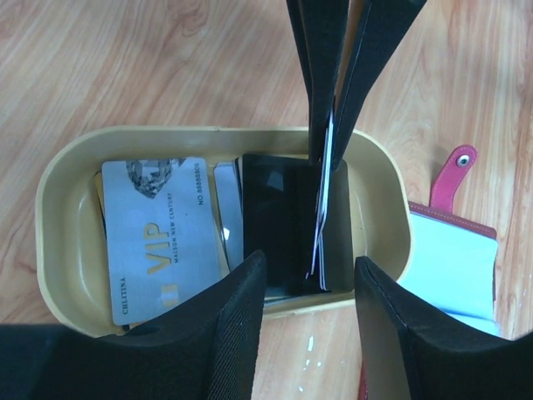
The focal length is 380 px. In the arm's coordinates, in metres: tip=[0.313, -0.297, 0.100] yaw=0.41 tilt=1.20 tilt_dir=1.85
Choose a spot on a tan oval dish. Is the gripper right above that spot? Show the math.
Tan oval dish: pixel (69, 227)
Where the gripper would land: (262, 284)
Gap right in the image ≈ -0.105 m
Gap up in the image ≈ 0.021 m
Image right, in the arm's axes = (cos(yaw), sin(yaw)) = (cos(0.41), sin(0.41)) = (0.917, 0.399)
Image up, in the arm's axes = (-sin(yaw), cos(yaw)) = (-0.399, 0.917)
Move = gap right × image right + gap up × image up = -0.105 × (0.917, 0.399) + 0.021 × (-0.399, 0.917) = (-0.105, -0.023) m
Target = tip + move = (0.313, -0.297) + (-0.105, -0.023) = (0.208, -0.320) m
Distance to move = √((-0.105)² + (-0.023)²) = 0.107 m
Lined up (within 0.02 m)? 0.107 ≥ 0.02, so no
